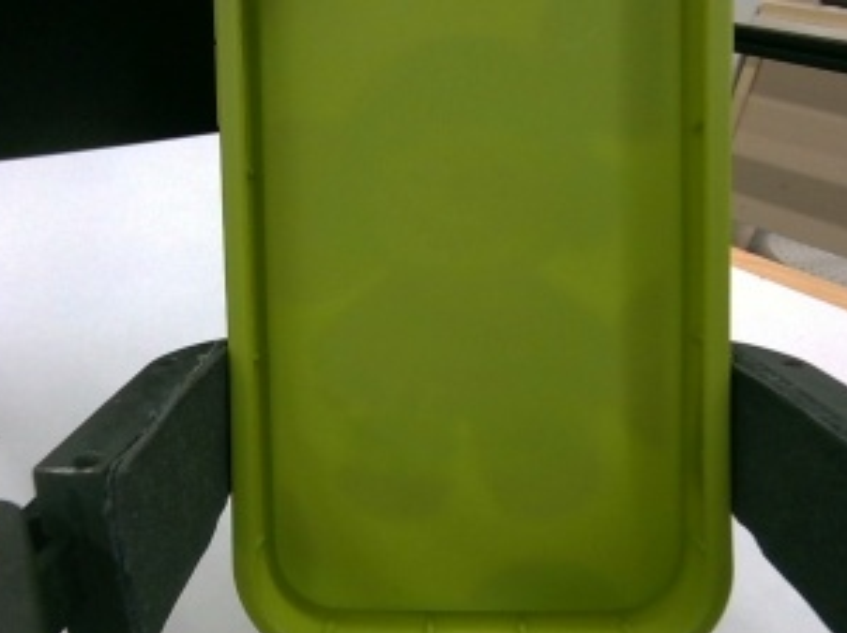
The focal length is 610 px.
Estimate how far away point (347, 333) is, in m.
0.095
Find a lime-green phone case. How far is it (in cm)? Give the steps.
Position in the image: (474, 142)
Opposite edges: (232, 334), (724, 334)
Span in pixels = 724 − 232 = 492 px
Real span ≈ 7.0 cm
Distance = focal length × real span / span in pixels = 610 × 7.0 / 492 = 8.7 cm
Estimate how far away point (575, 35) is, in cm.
9.3
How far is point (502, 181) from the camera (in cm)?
9.5
